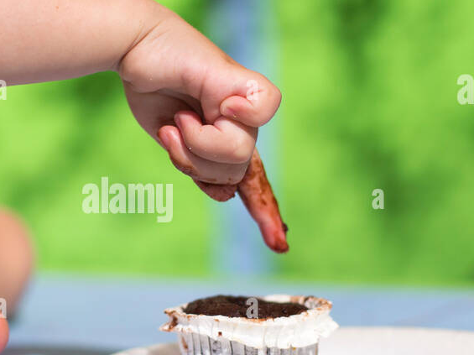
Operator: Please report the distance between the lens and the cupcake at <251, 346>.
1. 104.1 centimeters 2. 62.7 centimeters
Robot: 2
